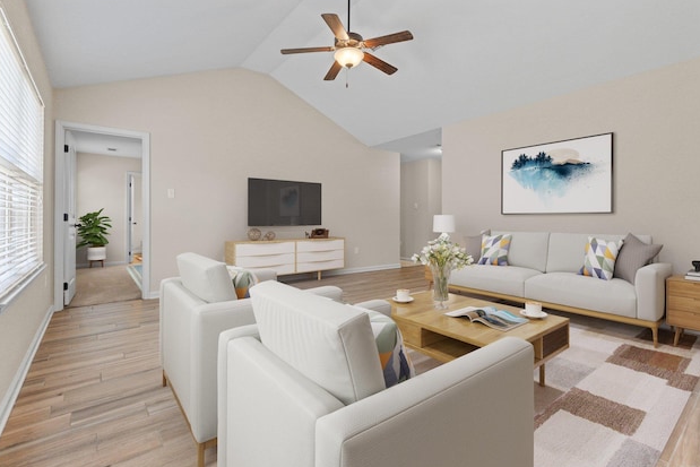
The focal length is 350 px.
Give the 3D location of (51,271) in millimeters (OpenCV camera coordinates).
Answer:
(-3178, 408, 3744)

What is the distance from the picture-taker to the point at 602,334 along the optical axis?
3.06 m

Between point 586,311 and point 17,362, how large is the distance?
4346mm

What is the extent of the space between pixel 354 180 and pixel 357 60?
11.2ft

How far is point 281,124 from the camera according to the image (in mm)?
5599

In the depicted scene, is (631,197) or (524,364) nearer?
(524,364)

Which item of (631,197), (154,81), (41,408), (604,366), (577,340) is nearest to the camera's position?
(41,408)

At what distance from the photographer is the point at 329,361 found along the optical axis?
0.84 meters

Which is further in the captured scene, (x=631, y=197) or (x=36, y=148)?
(x=631, y=197)

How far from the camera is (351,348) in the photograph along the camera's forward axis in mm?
813

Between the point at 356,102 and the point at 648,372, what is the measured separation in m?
4.72

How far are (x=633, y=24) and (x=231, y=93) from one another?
15.4 ft

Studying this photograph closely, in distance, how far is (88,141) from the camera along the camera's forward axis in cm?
627

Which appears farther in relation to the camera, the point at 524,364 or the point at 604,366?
the point at 604,366

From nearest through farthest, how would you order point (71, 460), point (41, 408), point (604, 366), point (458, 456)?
point (458, 456) → point (71, 460) → point (41, 408) → point (604, 366)

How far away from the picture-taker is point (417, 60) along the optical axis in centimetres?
422

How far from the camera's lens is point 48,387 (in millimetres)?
2160

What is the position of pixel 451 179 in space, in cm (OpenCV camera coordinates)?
(157, -84, 535)

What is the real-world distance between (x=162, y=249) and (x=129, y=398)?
2.88 m

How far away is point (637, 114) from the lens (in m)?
3.51

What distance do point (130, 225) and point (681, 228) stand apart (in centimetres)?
955

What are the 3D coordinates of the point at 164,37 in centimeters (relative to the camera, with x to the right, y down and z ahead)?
(-180, -190, 340)

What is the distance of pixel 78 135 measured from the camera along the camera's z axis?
5.63m
